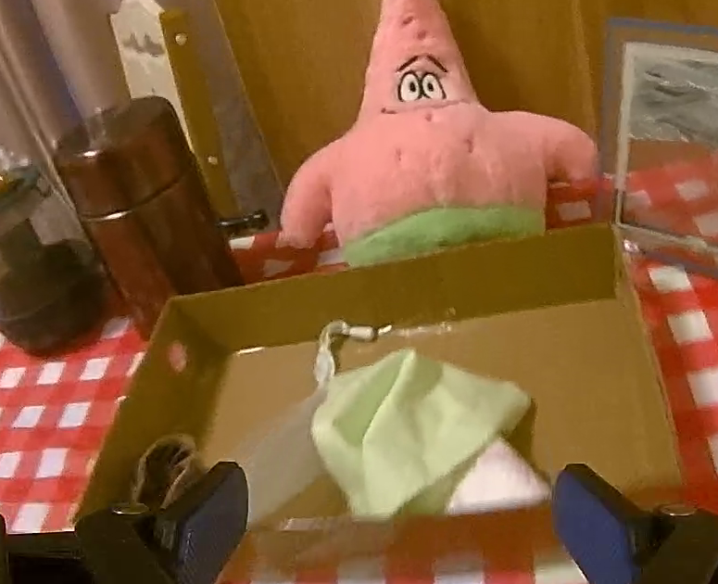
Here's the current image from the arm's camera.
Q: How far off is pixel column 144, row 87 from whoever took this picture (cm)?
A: Roughly 121.5 cm
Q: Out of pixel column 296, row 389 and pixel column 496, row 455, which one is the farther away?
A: Pixel column 296, row 389
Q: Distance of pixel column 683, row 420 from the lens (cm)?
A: Roughly 37.8 cm
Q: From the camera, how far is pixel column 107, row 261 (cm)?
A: Roughly 56.0 cm
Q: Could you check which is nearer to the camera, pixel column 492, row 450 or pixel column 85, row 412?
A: Pixel column 492, row 450
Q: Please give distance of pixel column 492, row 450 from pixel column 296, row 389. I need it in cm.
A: Roughly 17.3 cm
